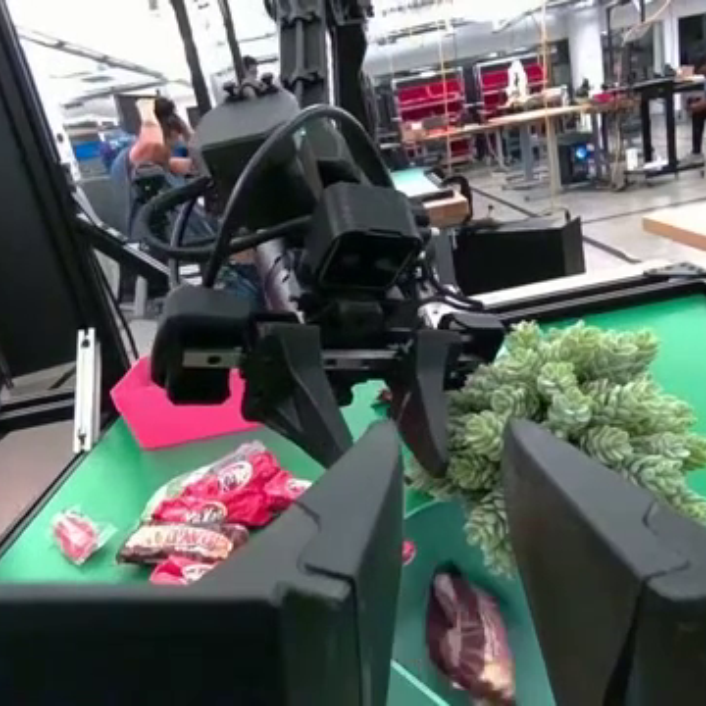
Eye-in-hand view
Looking down the gripper's axis, the fingertips are behind the green spiky plant by 18cm.
The sideways correction needed to align the end effector with the green spiky plant is 7cm right.
